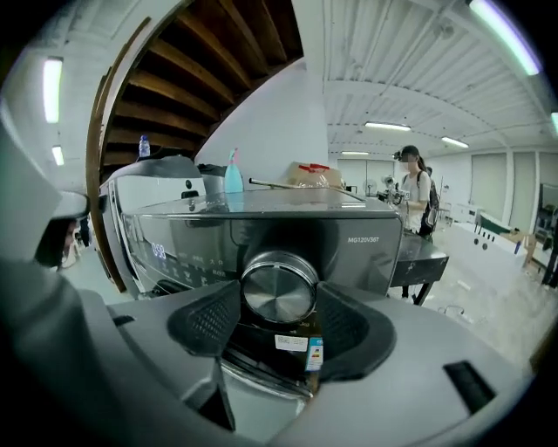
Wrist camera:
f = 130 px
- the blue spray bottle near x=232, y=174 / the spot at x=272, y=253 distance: 53.3 centimeters
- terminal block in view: no
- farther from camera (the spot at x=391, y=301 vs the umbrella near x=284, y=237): umbrella not visible
